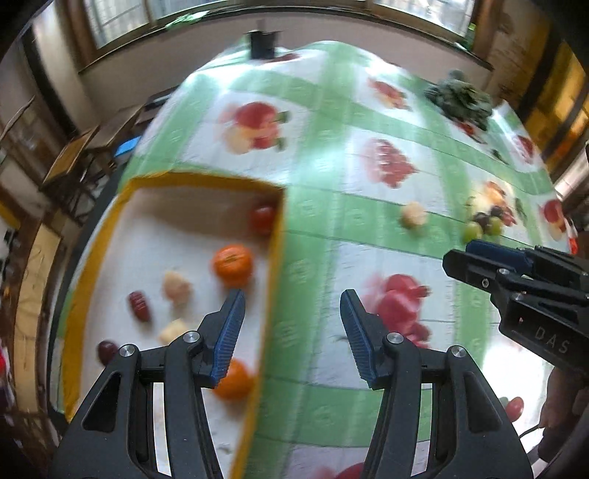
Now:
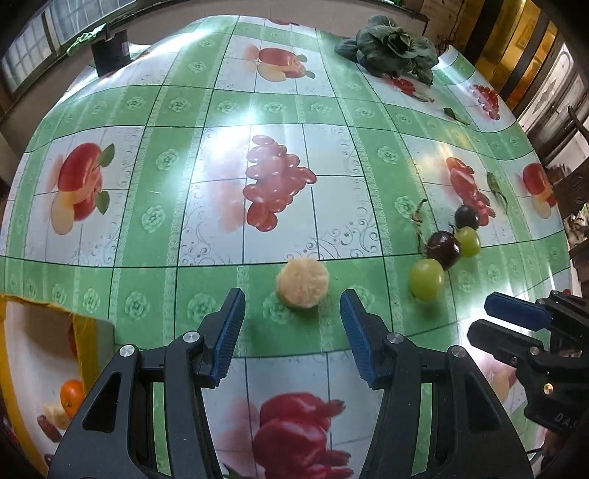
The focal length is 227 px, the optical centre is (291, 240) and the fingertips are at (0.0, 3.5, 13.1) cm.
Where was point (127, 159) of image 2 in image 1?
[298, 125]
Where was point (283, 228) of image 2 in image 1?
[402, 190]
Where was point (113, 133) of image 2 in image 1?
[285, 104]
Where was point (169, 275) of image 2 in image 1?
[335, 196]
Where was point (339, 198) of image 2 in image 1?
[428, 184]
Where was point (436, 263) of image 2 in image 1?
[477, 224]
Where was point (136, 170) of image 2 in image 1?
[306, 134]
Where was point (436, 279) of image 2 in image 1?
[476, 235]
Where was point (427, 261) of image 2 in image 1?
[473, 222]
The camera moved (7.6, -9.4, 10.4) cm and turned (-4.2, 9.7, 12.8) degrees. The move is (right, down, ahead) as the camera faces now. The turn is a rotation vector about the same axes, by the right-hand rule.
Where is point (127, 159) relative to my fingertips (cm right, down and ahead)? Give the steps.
Same point in image 1: (298, 125)
Lens distortion: too large to triangulate
Estimated depth ~ 15.6 cm
Right of the camera ~ -14.9 cm
Down from the camera ~ -7.4 cm
From the fingertips = (right, down, depth) - fingertips = (-14.9, -7.4, 15.6) - (0.0, 3.5, 13.1) = (-14.9, -10.9, 2.5) cm
Between the fingers? no
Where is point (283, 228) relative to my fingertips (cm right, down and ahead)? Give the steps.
Same point in image 1: (402, 190)
Lens distortion: too large to triangulate
Estimated depth ~ 15.3 cm
Right of the camera = (x - centre x) * depth / focal length = (283 - 291) * 15.3 / 227 = -0.5 cm
Down from the camera = (y - centre y) * depth / focal length = (228 - 240) * 15.3 / 227 = -0.8 cm
From the fingertips = (right, down, depth) - fingertips = (-0.5, -0.8, 15.3) - (0.0, 3.5, 13.1) = (-0.5, -4.3, 2.2) cm
Between the fingers? no
